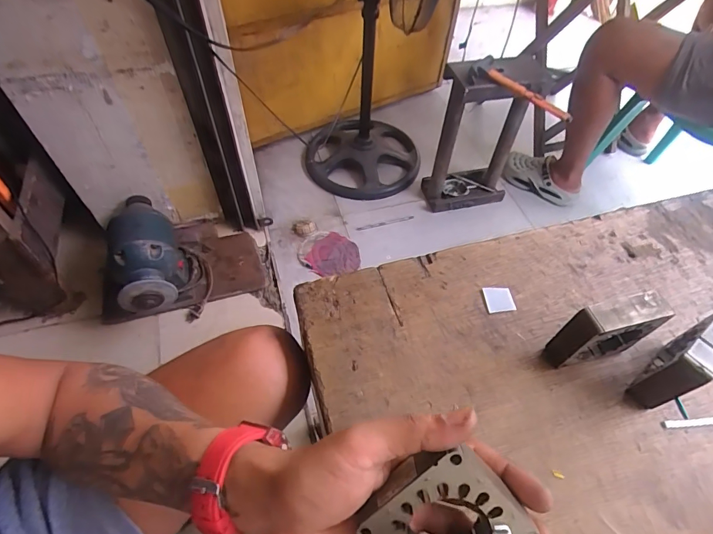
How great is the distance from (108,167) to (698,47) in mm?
1403

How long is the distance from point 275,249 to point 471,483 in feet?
3.807

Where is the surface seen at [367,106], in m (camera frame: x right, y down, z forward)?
(0.044, -0.621, 1.546)

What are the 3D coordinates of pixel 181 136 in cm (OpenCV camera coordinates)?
(-40.1, -30.1, 92.2)

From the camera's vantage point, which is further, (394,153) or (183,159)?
(394,153)

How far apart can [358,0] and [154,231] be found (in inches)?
32.47

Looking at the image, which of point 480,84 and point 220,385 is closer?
point 220,385

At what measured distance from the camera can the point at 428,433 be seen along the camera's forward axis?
21.1 centimetres

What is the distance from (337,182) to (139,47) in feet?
2.538

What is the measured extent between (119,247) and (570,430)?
851mm

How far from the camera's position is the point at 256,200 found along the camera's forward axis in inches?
44.06

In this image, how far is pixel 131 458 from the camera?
0.932 ft

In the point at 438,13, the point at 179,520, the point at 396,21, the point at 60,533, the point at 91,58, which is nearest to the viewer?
the point at 60,533

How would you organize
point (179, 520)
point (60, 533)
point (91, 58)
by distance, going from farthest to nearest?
1. point (91, 58)
2. point (179, 520)
3. point (60, 533)

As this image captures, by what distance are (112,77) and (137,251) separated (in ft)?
1.139

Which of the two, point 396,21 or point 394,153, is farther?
point 394,153

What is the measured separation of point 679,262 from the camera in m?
0.433

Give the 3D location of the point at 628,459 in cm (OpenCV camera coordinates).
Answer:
(21.7, 15.3, 31.9)

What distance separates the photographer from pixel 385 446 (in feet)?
0.698

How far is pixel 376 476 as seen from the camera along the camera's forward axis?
21.6cm

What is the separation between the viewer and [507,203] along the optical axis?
1397 mm

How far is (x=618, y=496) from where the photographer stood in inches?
11.91

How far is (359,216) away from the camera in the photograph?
54.83 inches
